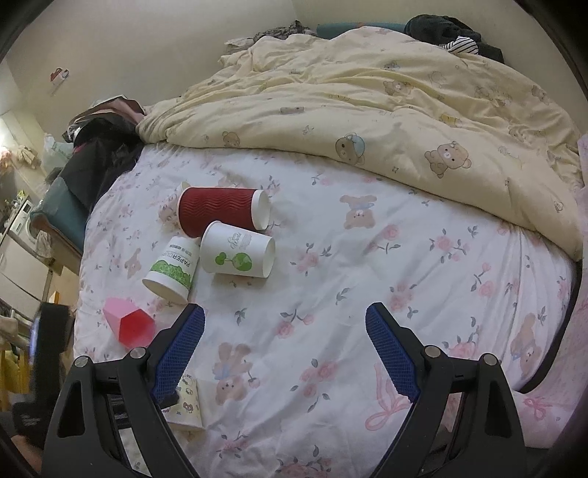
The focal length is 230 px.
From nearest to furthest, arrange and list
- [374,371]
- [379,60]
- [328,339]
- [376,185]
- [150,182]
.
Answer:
[374,371] < [328,339] < [376,185] < [379,60] < [150,182]

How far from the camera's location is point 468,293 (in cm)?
17.8

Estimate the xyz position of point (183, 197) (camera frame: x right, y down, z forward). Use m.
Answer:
(-0.157, -0.073, 0.322)

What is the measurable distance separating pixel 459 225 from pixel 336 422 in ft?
0.88

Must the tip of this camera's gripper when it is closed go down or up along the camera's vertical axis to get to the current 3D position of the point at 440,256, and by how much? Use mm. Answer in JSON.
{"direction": "up", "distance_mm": 23}

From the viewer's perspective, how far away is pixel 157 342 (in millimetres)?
77

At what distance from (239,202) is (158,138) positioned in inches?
27.04

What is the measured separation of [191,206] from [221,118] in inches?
12.03

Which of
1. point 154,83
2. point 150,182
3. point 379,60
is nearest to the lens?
point 379,60

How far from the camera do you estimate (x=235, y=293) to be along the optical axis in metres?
0.29

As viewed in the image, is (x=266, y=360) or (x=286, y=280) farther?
(x=286, y=280)

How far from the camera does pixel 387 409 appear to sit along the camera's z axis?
0.15m

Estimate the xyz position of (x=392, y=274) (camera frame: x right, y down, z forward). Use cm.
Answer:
(12.1, 3.4, 23.4)

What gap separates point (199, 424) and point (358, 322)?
215 mm

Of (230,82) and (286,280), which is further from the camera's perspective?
(230,82)

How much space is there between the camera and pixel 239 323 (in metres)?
0.27

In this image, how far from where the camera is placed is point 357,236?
278 millimetres

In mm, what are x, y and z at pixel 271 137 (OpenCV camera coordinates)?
(-27, -208, 405)

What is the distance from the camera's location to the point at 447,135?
0.815 feet

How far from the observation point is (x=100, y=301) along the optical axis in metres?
0.35

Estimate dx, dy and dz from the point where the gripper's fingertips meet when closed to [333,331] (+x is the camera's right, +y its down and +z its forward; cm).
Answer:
(5.0, 5.6, 9.5)

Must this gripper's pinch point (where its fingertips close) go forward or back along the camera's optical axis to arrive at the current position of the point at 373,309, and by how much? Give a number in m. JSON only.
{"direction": "back", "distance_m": 0.025}

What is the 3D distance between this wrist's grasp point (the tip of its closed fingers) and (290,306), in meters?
0.14

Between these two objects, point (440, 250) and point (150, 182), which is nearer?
point (440, 250)

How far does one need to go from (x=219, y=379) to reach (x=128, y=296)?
0.25m

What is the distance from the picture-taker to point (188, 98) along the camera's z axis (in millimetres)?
706

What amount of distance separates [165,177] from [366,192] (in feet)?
1.70
